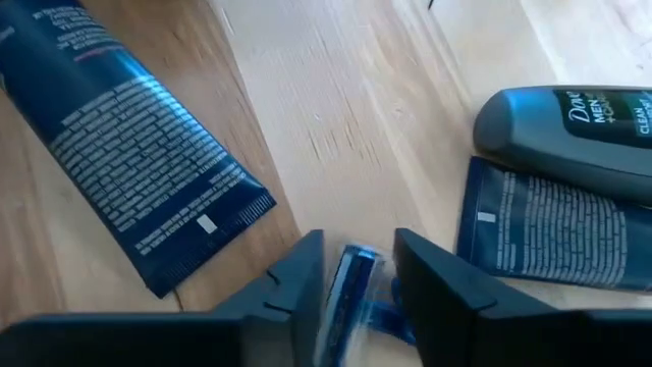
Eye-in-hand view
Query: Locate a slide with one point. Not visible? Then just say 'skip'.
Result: skip
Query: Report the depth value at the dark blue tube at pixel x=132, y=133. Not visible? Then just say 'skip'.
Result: 3.6 inches.
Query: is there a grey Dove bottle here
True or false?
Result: True.
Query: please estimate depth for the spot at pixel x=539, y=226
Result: 4.7 inches.
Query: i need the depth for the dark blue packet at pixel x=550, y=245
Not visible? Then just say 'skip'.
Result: 4.6 inches.
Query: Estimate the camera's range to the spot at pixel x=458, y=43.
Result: 5.6 inches.
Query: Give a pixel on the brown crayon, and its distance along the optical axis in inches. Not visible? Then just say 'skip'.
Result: skip
